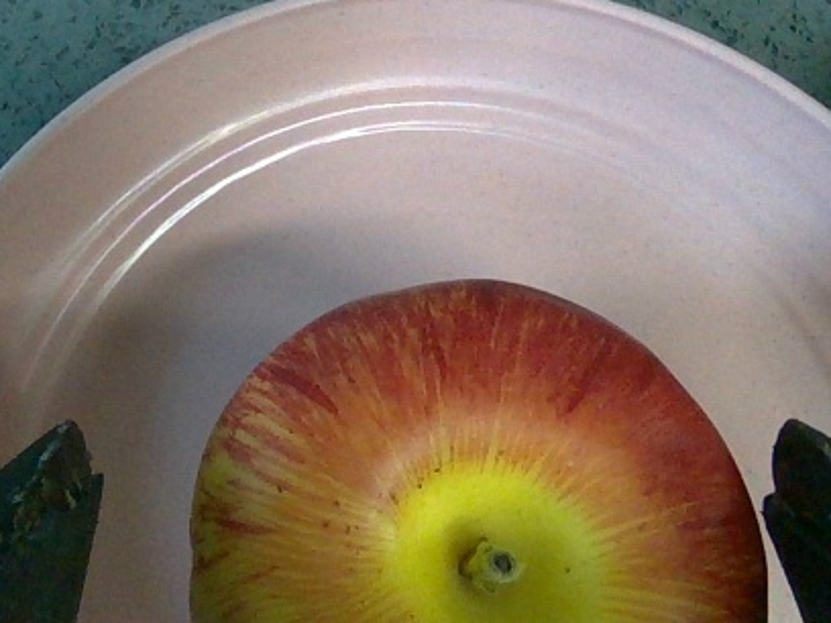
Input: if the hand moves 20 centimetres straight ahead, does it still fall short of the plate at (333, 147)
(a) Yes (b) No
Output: b
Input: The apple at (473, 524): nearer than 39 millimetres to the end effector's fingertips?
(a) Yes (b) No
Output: a
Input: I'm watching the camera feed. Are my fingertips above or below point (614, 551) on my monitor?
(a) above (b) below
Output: a
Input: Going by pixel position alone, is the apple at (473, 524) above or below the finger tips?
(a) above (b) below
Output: b
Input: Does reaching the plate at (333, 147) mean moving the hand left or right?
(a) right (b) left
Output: b
